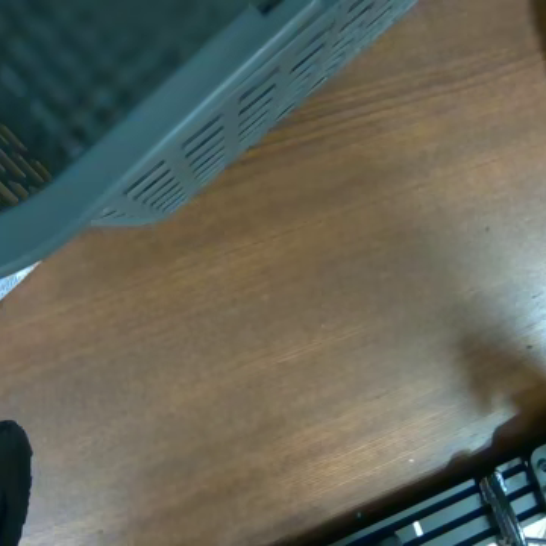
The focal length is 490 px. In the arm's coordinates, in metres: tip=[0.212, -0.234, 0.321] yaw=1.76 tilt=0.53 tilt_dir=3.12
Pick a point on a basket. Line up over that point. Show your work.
Basket: at (46, 119)
Where the gripper would land: (274, 334)
Offset right in the picture ~ -0.182 m
Offset up in the picture ~ 0.170 m
Picture right, in the arm's axes = (cos(yaw), sin(yaw)) = (cos(1.76), sin(1.76)) = (-0.188, 0.982)
Picture up, in the arm's axes = (-sin(yaw), cos(yaw)) = (-0.982, -0.188)
Move = offset right * picture right + offset up * picture up = -0.182 * (-0.188, 0.982) + 0.170 * (-0.982, -0.188) = (-0.133, -0.211) m
Target = tip + move = (0.212, -0.234) + (-0.133, -0.211) = (0.079, -0.445) m
Length of the move = sqrt((-0.133)**2 + (-0.211)**2) = 0.249 m
Lined up before moving (within 0.02 m)? 0.249 >= 0.02, so no
